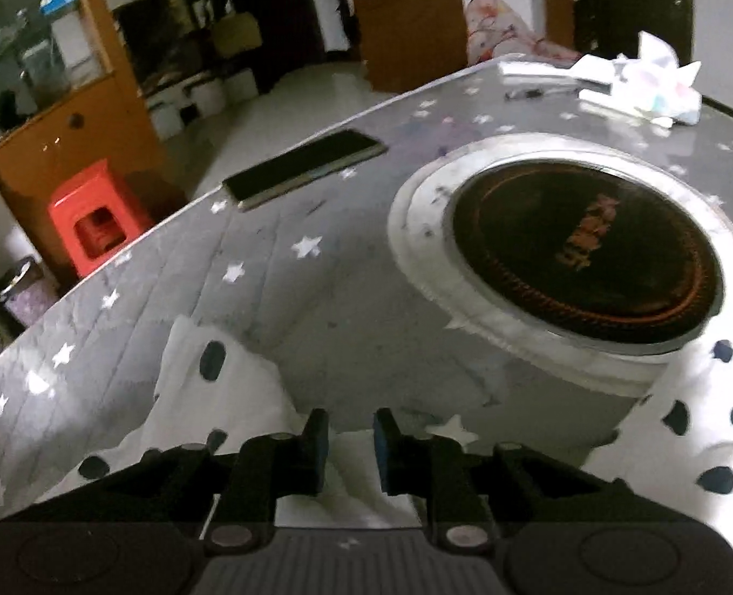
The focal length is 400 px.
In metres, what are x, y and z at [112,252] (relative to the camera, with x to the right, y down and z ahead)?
(-0.982, -0.191, 1.329)

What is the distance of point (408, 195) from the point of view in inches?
13.11

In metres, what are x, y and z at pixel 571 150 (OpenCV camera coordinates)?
(0.218, -0.159, 0.368)

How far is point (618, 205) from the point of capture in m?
0.29

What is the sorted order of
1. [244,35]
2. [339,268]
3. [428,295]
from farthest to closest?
[244,35] > [339,268] > [428,295]

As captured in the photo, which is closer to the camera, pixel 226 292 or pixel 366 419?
pixel 366 419

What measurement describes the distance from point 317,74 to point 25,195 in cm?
299.6

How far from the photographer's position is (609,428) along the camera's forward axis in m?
0.16

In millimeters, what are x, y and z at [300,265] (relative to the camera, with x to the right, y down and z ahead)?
(-47, -23, 286)

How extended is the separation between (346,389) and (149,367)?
138 millimetres

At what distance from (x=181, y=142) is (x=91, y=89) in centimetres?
152.5

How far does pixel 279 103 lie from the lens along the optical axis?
2920 millimetres

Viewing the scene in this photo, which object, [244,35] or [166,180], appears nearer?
[166,180]

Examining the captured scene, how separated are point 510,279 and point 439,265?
0.05 m

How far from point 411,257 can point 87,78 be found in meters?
1.89

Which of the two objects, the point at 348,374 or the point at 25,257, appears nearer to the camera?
the point at 348,374

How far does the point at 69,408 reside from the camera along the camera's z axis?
0.726 feet

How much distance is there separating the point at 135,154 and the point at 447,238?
181.0 centimetres

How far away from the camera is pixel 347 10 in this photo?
294.1 centimetres

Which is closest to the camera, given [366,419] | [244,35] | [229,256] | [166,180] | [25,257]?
[366,419]

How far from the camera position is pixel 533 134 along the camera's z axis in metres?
0.40

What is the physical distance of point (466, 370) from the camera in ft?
0.67

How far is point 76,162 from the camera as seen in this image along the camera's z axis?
1.36 meters
